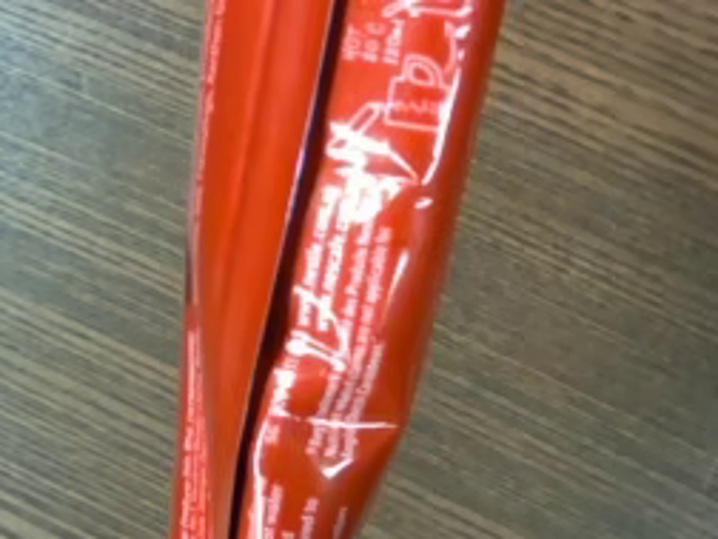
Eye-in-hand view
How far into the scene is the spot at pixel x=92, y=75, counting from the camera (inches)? Roughly 8.2 inches.
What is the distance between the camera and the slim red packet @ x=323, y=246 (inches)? Roughly 3.0 inches.
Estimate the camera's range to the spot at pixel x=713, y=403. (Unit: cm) Roughly 20.2 centimetres.
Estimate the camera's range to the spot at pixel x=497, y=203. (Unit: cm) Roughly 20.5 centimetres.
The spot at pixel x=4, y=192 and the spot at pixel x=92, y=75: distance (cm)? Roughly 3.4 centimetres.
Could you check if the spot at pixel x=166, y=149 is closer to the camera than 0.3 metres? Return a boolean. True
